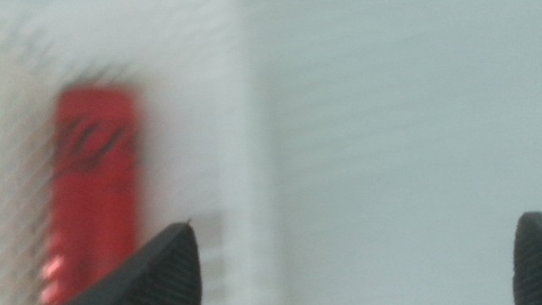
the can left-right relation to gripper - left
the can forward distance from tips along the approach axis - 20.5cm
